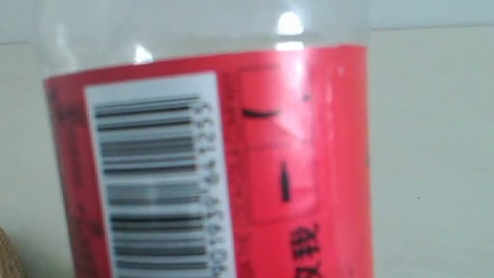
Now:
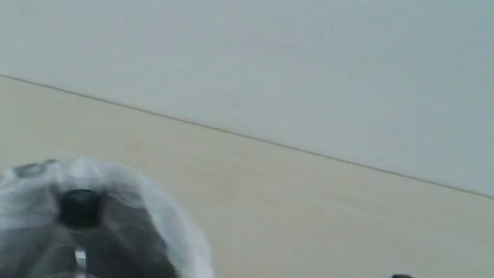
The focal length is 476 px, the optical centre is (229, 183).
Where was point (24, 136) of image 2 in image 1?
out of view
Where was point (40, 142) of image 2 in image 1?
out of view
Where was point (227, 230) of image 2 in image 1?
[16, 140]
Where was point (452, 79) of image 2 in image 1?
out of view
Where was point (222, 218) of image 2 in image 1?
[10, 130]
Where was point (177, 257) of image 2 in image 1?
out of view
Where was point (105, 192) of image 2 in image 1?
out of view
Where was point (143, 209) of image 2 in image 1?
out of view
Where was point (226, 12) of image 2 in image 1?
out of view
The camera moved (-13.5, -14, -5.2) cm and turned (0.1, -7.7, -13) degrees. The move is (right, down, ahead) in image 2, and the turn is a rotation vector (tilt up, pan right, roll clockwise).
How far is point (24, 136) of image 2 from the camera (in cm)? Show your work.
In image 1: out of view, so can't triangulate
Depth by eye ≈ 74.8 cm
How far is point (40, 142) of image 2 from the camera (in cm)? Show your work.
In image 1: out of view, so can't triangulate
Depth by eye ≈ 73.2 cm
